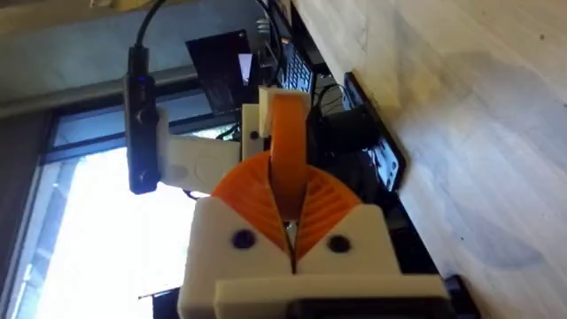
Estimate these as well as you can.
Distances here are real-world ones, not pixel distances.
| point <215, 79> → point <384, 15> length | 1592mm |
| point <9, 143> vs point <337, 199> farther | point <9, 143> |
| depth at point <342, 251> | 136mm |
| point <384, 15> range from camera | 371mm |
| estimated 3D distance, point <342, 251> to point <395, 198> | 353mm |
